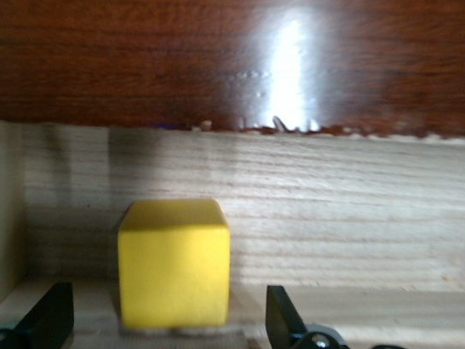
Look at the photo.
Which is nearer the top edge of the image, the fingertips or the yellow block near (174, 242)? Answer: the yellow block near (174, 242)
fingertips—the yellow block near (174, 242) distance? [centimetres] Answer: 3.7
